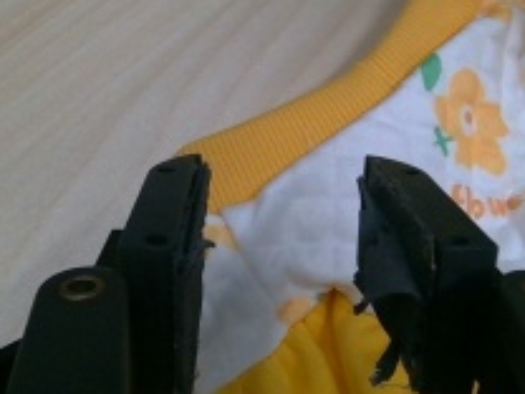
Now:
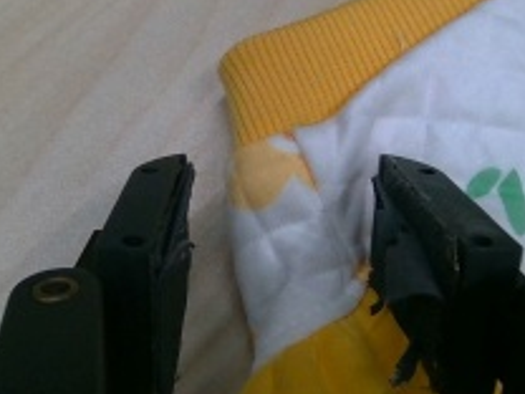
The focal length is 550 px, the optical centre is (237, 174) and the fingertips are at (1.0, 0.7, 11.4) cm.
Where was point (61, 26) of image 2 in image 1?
[46, 135]
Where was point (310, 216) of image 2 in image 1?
[235, 275]
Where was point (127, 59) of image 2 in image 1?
[98, 162]
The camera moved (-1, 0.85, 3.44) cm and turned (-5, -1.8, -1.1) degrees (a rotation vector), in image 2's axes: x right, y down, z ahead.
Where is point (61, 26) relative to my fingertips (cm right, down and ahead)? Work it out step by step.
In image 1: (46, 135)
Lens distortion: small
With the camera's turn undone = (46, 135) rotated by (5, 1.8, 1.1) degrees = (65, 83)
Shift in y = 83 - 26 = 57 px
Pixels from centre = 83 - 174 = -91 px
Depth = (focal length * move down - pixels from centre * move ahead) / shift = (550 * 0.85 - (-91) * 3.44) / 57 = (467.5 - (-313.04)) / 57 = 780.54 / 57 = 13.7 cm
Right of the camera = (x - centre x) * depth / focal length = (61 - 237) * 13.7 / 550 = -4.4 cm
Down from the camera = (y - centre y) * depth / focal length = (26 - 174) * 13.7 / 550 = -3.7 cm
Offset = (right, down, depth) - fingertips = (-4.4, -3.7, 13.7) - (1.0, 0.7, 11.4) = (-5.4, -4.4, 2.3) cm
Would closing now pinch that exact spot? no
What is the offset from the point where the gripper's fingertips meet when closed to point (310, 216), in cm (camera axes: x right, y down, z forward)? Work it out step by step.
In image 1: (235, 275)
Lens distortion: small
With the camera's turn undone = (235, 275) rotated by (5, 1.8, 1.1) degrees = (251, 226)
Shift in x = 251 - 310 = -59 px
Pixels from centre = 251 - 237 = 14 px
Depth = (focal length * move right - pixels from centre * move ahead) / shift = (550 * (-1) - 14 * 3.44) / (-59) = (-550 - 48.16) / (-59) = -598.16 / (-59) = 10.1 cm
Right of the camera = (x - centre x) * depth / focal length = (310 - 237) * 10.1 / 550 = 1.3 cm
Down from the camera = (y - centre y) * depth / focal length = (216 - 174) * 10.1 / 550 = 0.8 cm
Offset = (right, down, depth) - fingertips = (1.3, 0.8, 10.1) - (1.0, 0.7, 11.4) = (0.3, 0.1, -1.3) cm
Would closing now pinch that exact spot? yes
